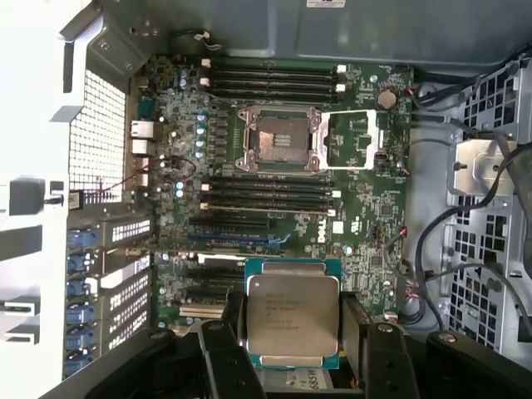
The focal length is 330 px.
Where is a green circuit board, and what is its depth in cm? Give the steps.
Location: (220, 211)
Edge pixels: (154, 190), (404, 198)
Span in the image = sqrt((404 - 154)^2 + (198 - 190)^2) = 250 px
Real span ≈ 28.3 cm
Distance from the camera = focal length * real span / span in the image = 330 * 28.3 / 250 = 37.4 cm
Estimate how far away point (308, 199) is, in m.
0.372
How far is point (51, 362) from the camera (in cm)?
23.2
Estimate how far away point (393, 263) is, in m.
0.377
